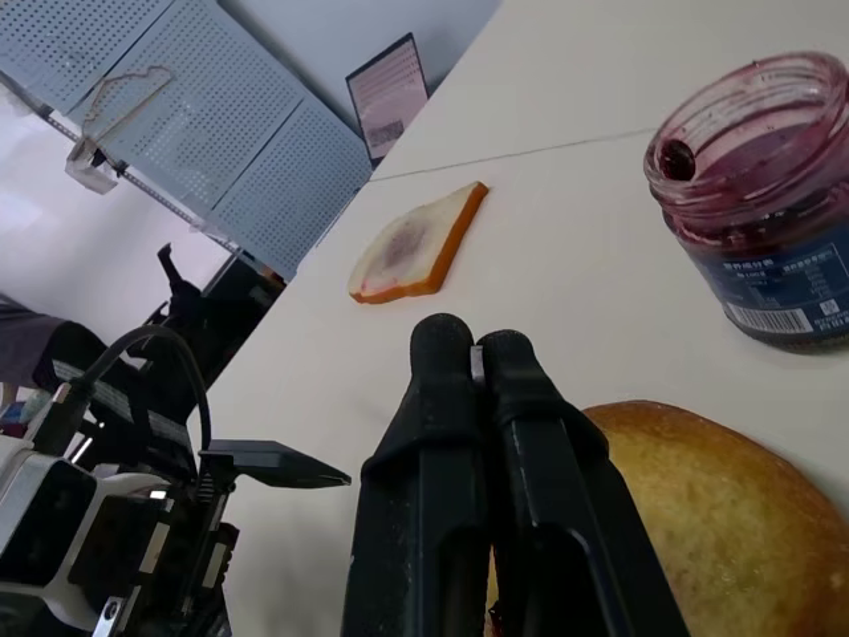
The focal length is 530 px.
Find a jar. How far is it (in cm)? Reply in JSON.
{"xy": [759, 246], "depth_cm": 14.0}
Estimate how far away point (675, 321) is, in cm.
21.4
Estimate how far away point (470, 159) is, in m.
0.484
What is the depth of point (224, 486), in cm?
23.7
